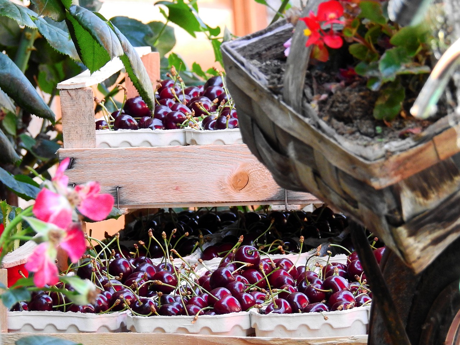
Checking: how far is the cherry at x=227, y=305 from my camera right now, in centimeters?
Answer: 75.6 cm
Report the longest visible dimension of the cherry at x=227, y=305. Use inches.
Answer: 1.0 in
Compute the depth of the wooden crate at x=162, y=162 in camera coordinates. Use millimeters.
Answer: 847 mm
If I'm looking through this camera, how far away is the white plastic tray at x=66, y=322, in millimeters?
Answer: 760 mm
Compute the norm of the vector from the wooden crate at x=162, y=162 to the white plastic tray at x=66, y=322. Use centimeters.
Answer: 19.6 cm
